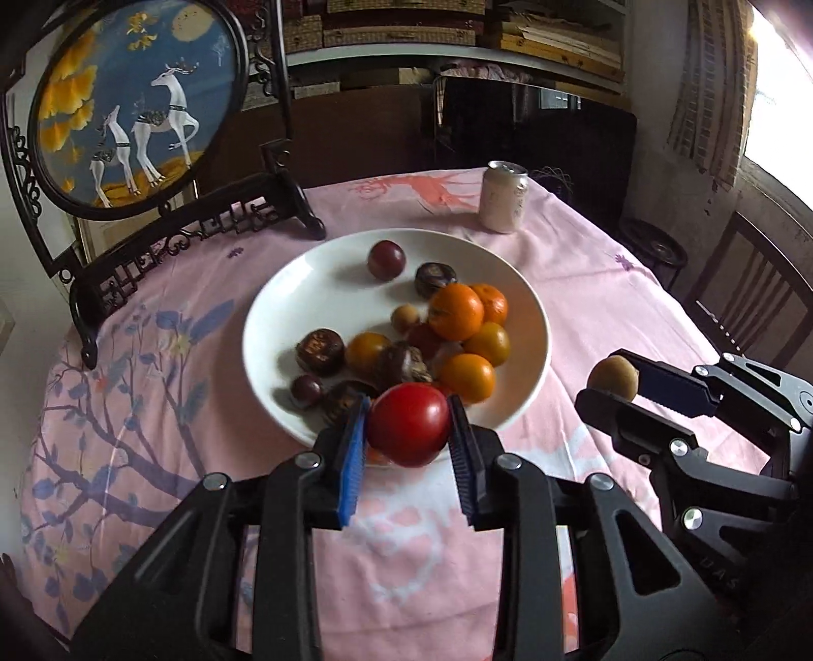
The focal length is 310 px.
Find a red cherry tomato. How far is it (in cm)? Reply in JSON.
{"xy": [407, 421], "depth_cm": 10.0}
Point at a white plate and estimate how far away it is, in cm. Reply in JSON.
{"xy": [329, 288], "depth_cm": 30.8}
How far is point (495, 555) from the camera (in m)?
0.152
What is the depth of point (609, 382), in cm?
10.5
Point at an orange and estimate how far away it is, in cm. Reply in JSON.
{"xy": [456, 308], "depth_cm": 21.3}
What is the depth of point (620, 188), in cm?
110.3
